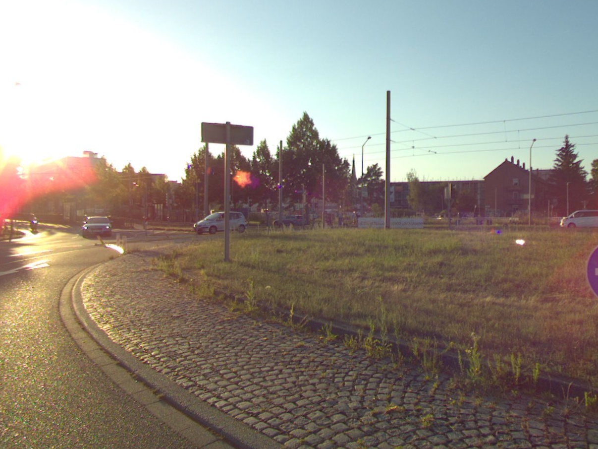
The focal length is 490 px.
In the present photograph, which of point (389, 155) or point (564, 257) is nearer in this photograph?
point (564, 257)

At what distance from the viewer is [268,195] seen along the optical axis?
255 feet

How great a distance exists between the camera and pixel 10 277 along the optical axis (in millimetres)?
11953

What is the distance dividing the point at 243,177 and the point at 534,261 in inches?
2654

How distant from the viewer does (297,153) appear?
65.8 meters

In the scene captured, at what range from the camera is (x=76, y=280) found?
11018 millimetres

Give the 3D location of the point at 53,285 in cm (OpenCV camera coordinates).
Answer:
(-485, 116, 1036)

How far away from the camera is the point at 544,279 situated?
25.5 feet

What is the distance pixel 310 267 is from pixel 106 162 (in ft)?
191

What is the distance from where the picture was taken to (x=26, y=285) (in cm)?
1041

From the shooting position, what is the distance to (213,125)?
11442 millimetres

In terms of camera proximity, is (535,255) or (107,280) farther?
(535,255)

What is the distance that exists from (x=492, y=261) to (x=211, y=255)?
7.20m

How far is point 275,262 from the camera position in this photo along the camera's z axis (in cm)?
1151

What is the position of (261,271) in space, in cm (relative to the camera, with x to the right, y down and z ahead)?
(-67, 83, 921)

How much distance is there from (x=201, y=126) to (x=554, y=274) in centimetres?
787

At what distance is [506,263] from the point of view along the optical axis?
965cm

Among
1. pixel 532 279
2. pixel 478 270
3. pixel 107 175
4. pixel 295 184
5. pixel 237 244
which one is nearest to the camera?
pixel 532 279

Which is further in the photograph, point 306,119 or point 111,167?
point 306,119

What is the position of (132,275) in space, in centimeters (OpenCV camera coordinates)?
(-350, 104, 1085)

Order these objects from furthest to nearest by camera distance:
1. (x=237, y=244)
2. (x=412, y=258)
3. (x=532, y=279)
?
(x=237, y=244), (x=412, y=258), (x=532, y=279)

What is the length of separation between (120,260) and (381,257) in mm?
7603

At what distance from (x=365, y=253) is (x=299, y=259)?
224 cm
